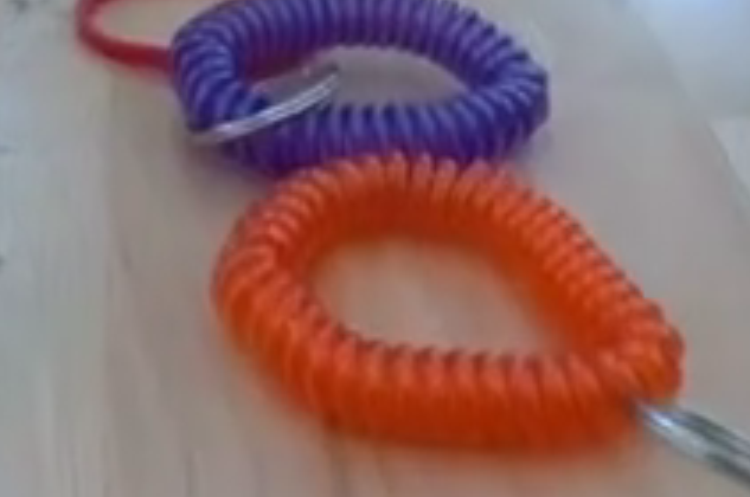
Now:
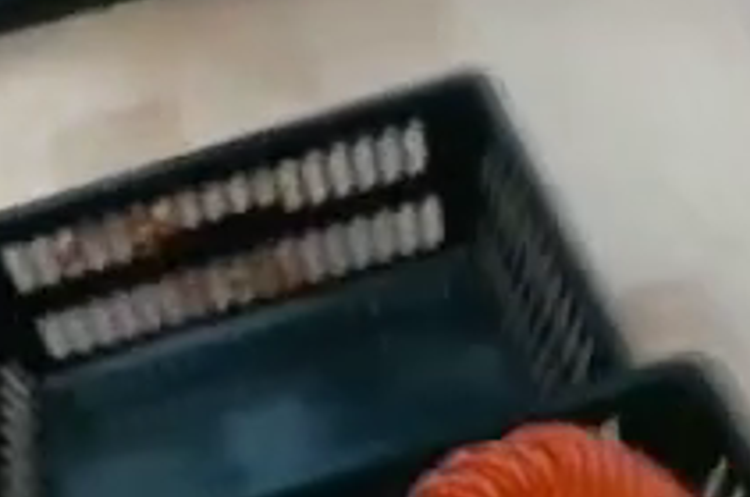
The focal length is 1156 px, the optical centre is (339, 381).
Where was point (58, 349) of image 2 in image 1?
out of view
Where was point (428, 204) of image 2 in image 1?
out of view
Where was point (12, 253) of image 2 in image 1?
out of view
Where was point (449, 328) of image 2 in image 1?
out of view
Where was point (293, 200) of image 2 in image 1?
out of view
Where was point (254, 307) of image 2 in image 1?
out of view
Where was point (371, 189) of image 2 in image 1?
out of view
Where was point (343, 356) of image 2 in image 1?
out of view
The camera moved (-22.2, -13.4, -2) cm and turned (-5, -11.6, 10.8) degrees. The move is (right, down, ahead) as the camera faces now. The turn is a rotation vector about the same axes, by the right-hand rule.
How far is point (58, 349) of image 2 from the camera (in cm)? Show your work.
In image 1: out of view, so can't triangulate
Estimated depth ≈ 32.9 cm
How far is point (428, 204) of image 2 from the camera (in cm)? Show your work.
In image 1: out of view, so can't triangulate
Estimated depth ≈ 33.2 cm
